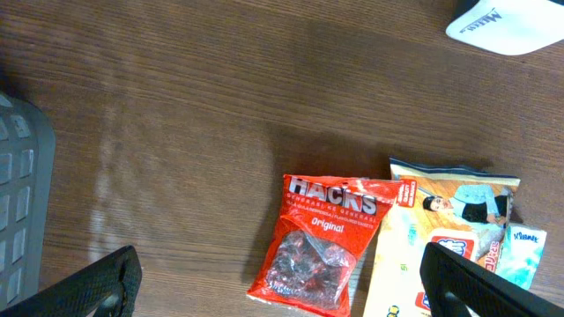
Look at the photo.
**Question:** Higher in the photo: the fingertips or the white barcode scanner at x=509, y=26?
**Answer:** the white barcode scanner at x=509, y=26

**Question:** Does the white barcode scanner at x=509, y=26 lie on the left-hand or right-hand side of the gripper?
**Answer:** right

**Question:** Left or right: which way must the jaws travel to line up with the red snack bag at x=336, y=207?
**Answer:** right

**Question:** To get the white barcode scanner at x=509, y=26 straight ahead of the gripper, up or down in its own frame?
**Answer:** up

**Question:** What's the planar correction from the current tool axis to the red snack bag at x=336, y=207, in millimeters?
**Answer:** right 52 mm / down 91 mm

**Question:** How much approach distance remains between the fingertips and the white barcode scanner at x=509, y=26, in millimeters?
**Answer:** roughly 203 mm

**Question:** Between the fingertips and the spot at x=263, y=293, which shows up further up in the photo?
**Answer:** the fingertips

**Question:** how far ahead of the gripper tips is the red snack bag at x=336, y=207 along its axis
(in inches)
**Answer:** roughly 6.2 in

